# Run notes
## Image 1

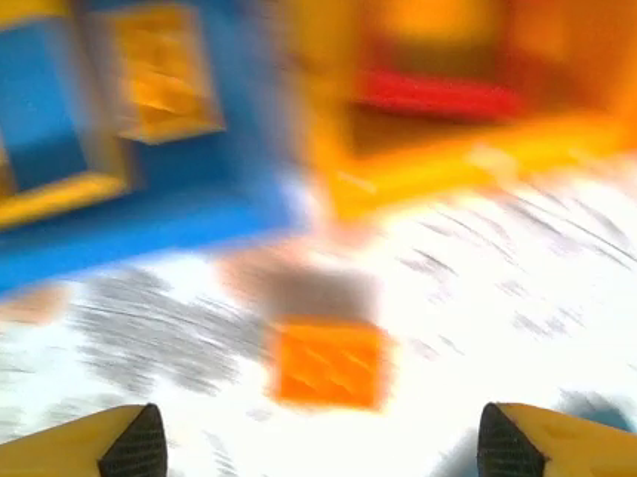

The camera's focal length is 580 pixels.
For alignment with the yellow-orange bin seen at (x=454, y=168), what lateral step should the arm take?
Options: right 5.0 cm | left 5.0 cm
right 5.0 cm
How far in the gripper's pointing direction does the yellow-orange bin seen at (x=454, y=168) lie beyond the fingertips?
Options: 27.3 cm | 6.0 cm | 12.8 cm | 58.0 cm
12.8 cm
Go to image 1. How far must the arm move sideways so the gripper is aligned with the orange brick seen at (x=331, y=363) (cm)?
Right 0.6 cm.
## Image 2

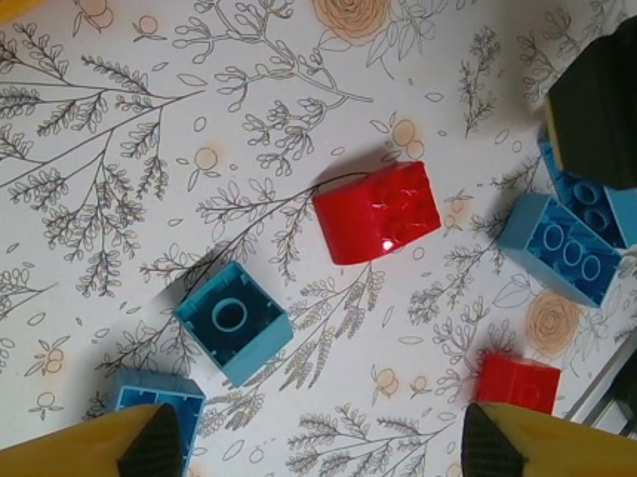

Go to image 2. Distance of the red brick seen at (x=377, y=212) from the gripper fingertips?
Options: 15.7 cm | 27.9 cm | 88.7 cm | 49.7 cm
15.7 cm
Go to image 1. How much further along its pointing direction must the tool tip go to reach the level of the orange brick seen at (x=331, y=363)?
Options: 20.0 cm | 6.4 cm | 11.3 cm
11.3 cm
